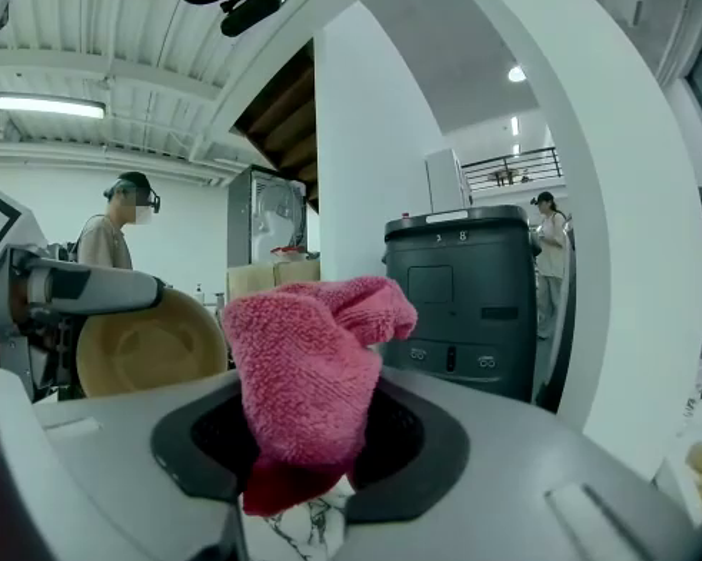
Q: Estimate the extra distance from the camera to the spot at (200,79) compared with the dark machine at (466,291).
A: 0.50m
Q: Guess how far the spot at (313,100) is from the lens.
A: 1.51m
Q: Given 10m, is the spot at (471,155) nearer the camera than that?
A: yes
